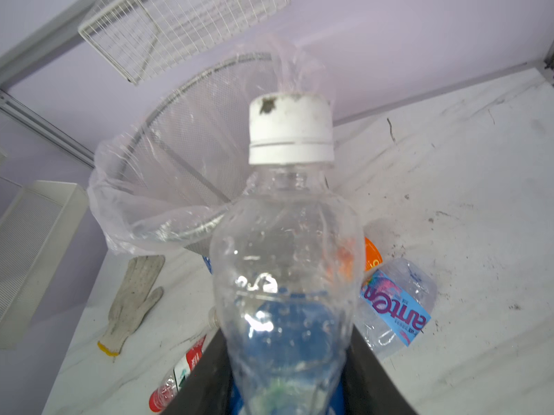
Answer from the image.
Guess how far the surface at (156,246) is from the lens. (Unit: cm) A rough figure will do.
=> 23 cm
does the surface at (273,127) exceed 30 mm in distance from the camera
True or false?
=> true
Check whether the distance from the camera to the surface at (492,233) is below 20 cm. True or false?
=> false
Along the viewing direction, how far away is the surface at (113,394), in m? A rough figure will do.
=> 0.49 m
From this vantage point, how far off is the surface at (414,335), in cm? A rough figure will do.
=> 30 cm
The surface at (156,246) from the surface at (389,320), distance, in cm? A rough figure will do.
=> 29 cm
